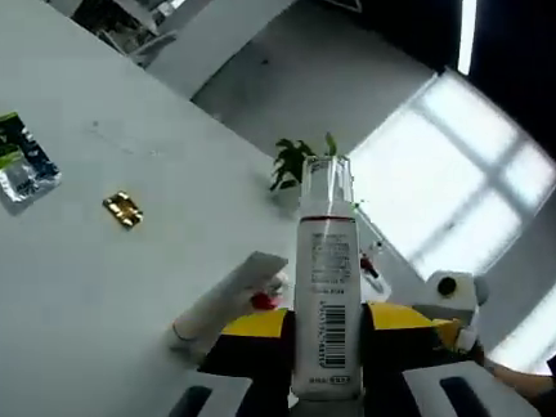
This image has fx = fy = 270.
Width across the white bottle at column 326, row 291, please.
2.6 centimeters

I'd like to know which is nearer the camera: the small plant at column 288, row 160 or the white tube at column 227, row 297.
The white tube

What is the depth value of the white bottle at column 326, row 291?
10.1 centimeters

